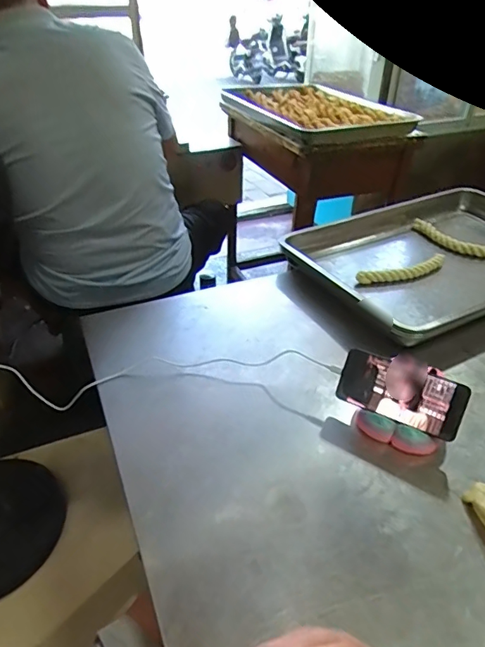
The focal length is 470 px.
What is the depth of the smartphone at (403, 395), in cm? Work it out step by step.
Edge pixels: (343, 366), (464, 413)
Real size across the line of sight ≈ 17.9 cm
Size in the image = √((464 - 343)² + (413 - 366)²) = 130 px
Distance = focal length · real size / size in the image = 470 · 17.9 / 130 = 64.7 cm
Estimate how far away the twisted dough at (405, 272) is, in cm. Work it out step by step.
Edge pixels: (356, 282), (443, 263)
Real size across the line of sight ≈ 18.9 cm
Size in the image = √((443 - 356)² + (282 - 263)²) = 89 px
Distance = focal length · real size / size in the image = 470 · 18.9 / 89 = 99.8 cm
